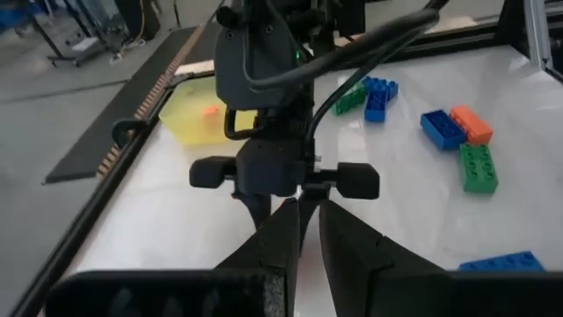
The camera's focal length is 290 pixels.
From the look of it, the spot at (237, 60) is 20.0 centimeters from the camera.
The spot at (114, 17) has a depth from the camera of 386.5 centimeters.
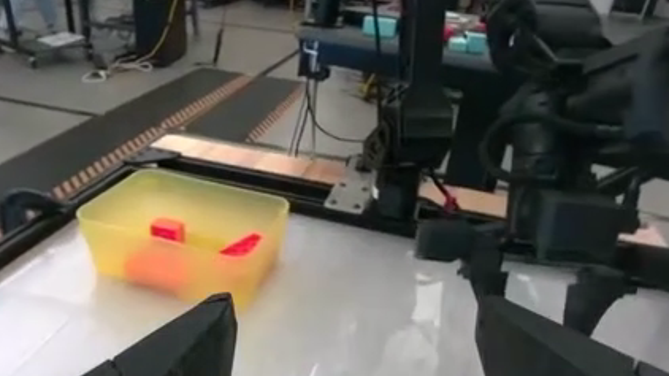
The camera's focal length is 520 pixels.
From the look of it, the spot at (294, 321) is 47.4 centimeters from the camera.
The spot at (122, 194) has a depth from the camera of 55.0 centimeters.
